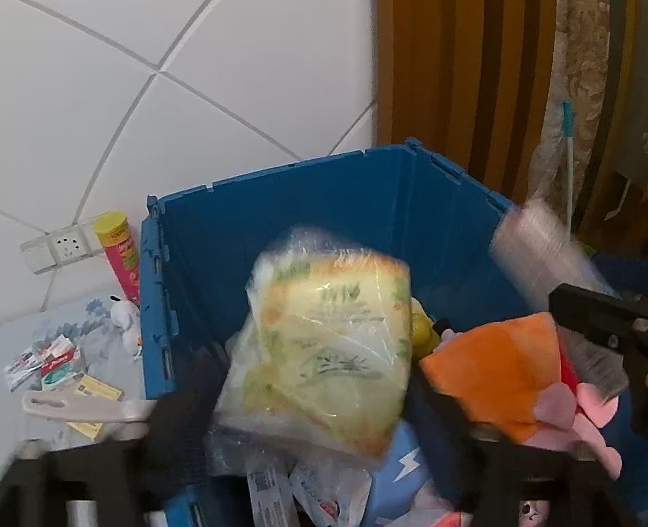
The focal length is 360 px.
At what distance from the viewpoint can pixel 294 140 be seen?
72.5 centimetres

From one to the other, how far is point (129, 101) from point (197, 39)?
0.554ft

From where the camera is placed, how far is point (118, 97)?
0.524 meters

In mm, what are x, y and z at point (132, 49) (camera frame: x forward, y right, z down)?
(482, -332, -383)

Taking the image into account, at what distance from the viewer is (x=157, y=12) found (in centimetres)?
46.0

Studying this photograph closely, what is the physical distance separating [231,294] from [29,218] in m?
0.490

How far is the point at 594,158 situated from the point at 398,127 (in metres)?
0.833

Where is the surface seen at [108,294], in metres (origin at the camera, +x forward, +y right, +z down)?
(0.702, -0.485, 0.070)

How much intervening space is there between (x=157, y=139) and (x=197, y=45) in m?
0.197

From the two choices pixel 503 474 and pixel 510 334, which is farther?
pixel 510 334

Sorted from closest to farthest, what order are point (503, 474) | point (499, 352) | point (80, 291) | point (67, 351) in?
1. point (503, 474)
2. point (499, 352)
3. point (67, 351)
4. point (80, 291)

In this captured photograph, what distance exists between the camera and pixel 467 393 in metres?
0.248

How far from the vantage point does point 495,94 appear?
0.671 meters

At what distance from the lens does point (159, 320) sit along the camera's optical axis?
0.253 meters

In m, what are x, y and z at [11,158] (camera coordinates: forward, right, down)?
(0.473, -0.604, -0.210)

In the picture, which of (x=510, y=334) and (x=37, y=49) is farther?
(x=37, y=49)

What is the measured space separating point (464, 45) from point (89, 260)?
0.909 m

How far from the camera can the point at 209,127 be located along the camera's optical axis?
63.7cm

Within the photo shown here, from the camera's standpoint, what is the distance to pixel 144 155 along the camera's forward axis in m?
0.610

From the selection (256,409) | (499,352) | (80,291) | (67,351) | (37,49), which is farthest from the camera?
(80,291)

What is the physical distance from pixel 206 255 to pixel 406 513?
1.348 ft

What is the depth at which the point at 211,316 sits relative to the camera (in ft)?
1.774

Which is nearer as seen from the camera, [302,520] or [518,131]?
[302,520]
